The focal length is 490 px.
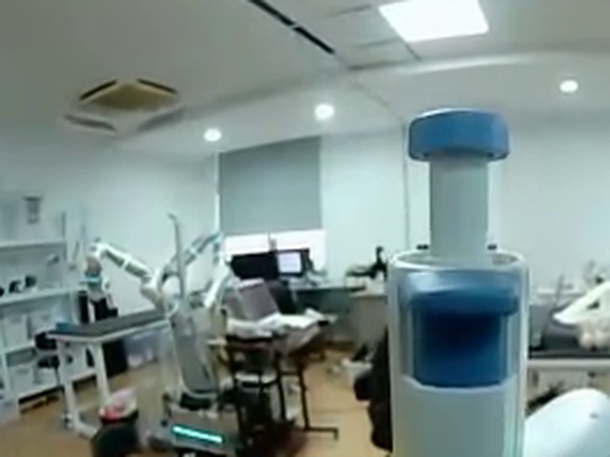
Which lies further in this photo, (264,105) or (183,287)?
(264,105)

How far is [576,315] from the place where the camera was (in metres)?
1.979

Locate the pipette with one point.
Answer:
(458, 409)

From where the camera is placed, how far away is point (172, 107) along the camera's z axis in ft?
14.885

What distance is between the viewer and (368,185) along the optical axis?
556.1 cm

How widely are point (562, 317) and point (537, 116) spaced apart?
3461 millimetres

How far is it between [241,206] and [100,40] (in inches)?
138.28

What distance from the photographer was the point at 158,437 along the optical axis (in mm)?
2816

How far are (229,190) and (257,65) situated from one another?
275.2cm

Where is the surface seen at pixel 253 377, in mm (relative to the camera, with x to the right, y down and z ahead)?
(-361, 927, 3039)

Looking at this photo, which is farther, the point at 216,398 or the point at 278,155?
the point at 278,155

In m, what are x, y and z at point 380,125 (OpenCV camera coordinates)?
(0.805, -1.164, 5.435)

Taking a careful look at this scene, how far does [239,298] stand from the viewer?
2604 millimetres

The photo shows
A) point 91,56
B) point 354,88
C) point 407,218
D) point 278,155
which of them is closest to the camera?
point 91,56

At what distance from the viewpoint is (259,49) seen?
11.250 ft

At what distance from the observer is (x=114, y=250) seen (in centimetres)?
278.0

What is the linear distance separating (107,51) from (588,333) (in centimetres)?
336.4

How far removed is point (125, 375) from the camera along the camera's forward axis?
4.837 meters
